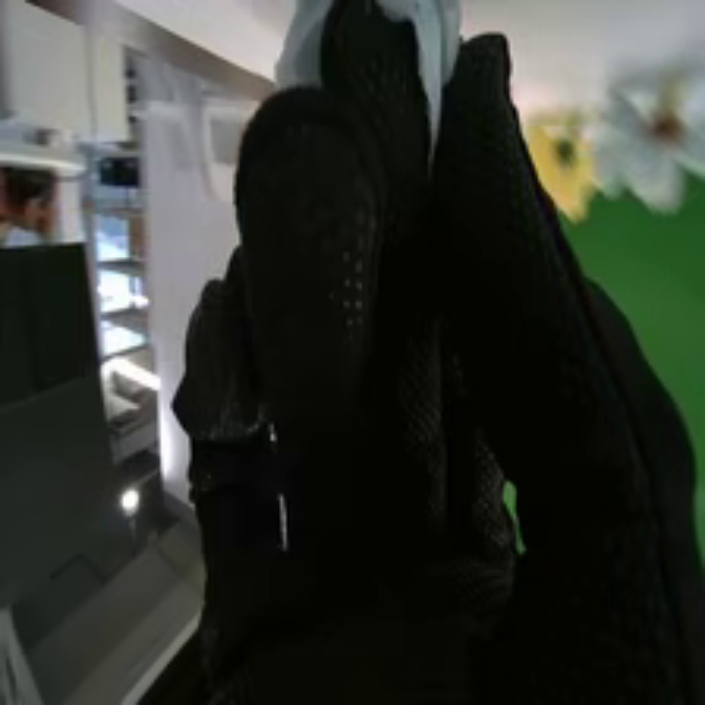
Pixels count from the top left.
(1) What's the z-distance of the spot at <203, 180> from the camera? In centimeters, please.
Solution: 276 centimeters
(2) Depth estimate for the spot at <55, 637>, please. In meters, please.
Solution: 2.55 meters
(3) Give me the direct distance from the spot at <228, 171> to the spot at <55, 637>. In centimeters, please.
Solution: 228 centimeters
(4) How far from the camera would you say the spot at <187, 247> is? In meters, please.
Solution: 2.88 meters
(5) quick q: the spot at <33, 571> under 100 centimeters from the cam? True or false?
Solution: true
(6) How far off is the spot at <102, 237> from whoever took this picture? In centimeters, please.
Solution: 426 centimeters
